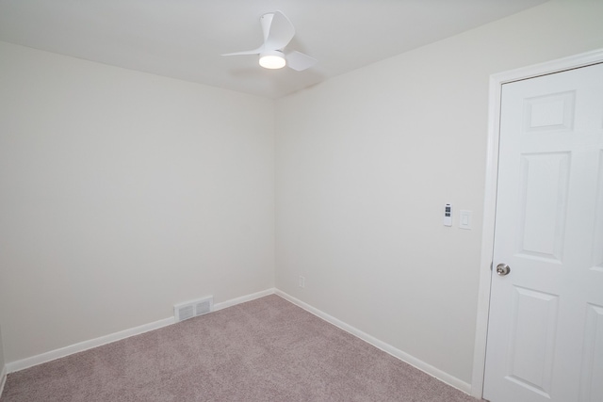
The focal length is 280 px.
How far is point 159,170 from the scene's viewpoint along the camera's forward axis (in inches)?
111

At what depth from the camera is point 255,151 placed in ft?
11.5

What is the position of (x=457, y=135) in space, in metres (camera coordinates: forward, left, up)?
(1.99, -1.10, 0.47)

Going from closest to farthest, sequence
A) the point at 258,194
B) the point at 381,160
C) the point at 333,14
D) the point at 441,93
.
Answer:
the point at 333,14 → the point at 441,93 → the point at 381,160 → the point at 258,194

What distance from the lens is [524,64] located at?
66.1 inches

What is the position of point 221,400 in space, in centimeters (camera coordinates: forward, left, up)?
(194, 55, -138)

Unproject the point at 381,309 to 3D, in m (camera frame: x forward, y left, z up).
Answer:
(2.54, -0.72, -0.98)

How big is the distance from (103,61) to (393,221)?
2867 mm

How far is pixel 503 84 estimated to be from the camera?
1.77m

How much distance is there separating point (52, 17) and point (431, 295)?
3235mm

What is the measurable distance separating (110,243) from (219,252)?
1.08 metres

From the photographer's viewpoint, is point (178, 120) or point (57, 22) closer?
point (57, 22)

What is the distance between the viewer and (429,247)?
86.0 inches

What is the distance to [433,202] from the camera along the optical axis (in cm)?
214

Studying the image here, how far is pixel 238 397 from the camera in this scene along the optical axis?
1968 mm

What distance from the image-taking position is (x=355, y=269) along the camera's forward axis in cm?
275

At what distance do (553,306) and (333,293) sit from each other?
5.91 ft

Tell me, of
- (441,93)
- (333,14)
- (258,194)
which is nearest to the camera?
(333,14)

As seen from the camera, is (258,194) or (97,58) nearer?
(97,58)

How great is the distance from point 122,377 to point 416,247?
2496mm

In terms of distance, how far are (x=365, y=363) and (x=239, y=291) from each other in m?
1.75

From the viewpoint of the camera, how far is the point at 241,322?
9.82 ft

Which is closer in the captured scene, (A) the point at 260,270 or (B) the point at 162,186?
(B) the point at 162,186
